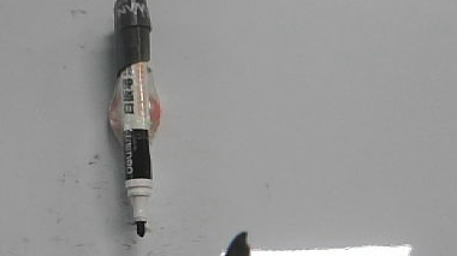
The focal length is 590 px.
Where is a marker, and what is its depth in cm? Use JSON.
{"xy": [135, 109], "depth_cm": 32.4}
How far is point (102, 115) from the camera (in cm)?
34.9
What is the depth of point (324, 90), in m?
0.361
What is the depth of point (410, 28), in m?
0.372
